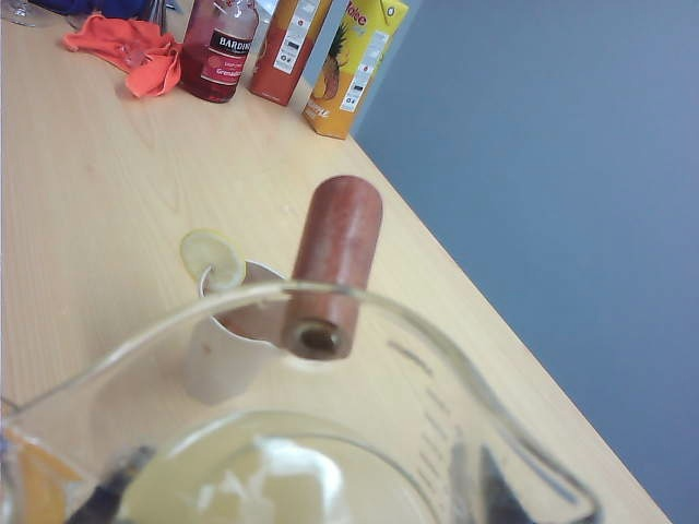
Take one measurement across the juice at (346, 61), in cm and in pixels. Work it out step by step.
Real span: about 7.8 cm
Opposite edges: (329, 53), (374, 75)
Span in pixels = sqrt((374 - 329)^2 + (75 - 53)^2) = 50 px
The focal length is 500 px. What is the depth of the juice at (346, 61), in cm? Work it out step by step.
Depth = focal length * real span / span in pixels = 500 * 7.8 / 50 = 78.0 cm
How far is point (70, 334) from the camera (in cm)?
36.2
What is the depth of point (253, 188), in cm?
62.0
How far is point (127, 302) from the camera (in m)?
0.405
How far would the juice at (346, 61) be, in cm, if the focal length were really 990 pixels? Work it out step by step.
Depth = focal length * real span / span in pixels = 990 * 7.8 / 50 = 154.4 cm
